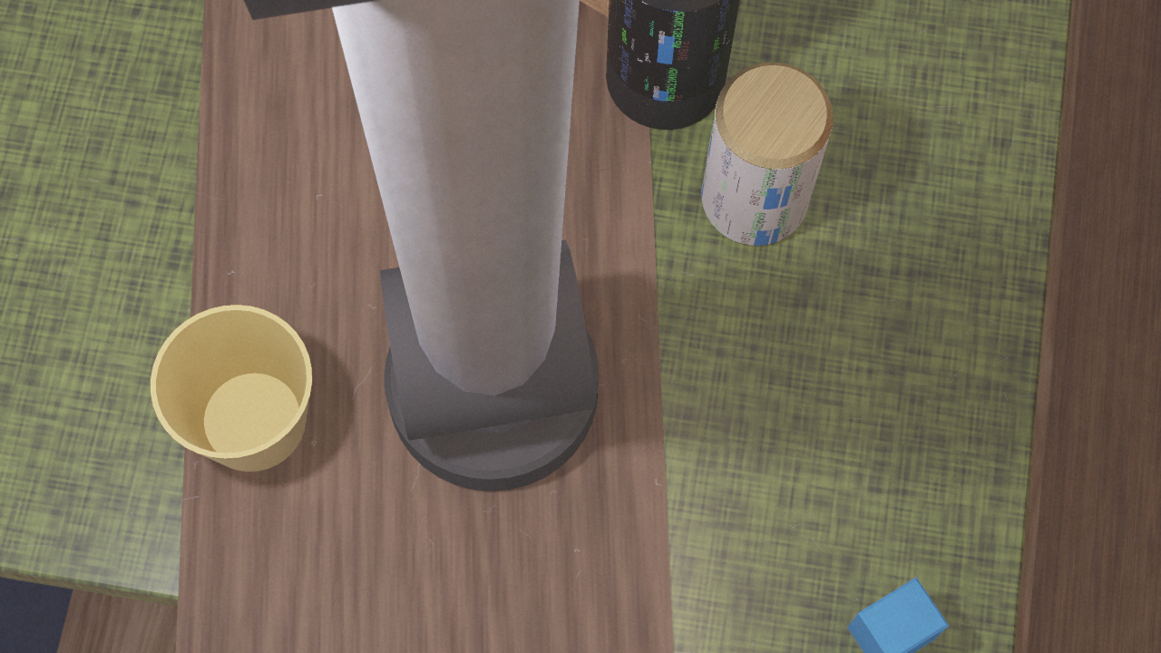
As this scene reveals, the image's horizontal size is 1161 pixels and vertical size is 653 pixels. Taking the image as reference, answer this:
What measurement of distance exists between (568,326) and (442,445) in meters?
0.129

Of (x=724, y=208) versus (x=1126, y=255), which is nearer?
(x=724, y=208)

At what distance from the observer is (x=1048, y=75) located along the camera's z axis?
119.5 cm

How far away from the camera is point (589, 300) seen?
1.140m

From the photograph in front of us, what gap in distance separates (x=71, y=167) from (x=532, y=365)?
37.2 centimetres

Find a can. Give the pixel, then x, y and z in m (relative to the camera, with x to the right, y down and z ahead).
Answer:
(765, 152), at (0.102, -0.096, 1.042)

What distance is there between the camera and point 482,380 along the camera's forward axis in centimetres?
95.8

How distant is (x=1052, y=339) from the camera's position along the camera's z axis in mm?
2129

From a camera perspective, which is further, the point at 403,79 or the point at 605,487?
the point at 605,487

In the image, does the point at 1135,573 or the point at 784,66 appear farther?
the point at 1135,573

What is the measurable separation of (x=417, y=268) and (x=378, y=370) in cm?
36.6

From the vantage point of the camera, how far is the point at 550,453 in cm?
107.2

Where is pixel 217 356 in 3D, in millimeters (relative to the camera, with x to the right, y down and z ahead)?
(-211, 18, 1091)

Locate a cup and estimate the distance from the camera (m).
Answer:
[234, 386], 1.115 m

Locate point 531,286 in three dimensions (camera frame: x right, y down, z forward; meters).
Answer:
(-0.021, -0.017, 0.800)

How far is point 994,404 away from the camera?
112.2cm

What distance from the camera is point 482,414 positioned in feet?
3.300

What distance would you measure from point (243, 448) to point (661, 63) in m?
0.333

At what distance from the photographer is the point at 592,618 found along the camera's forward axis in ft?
3.526
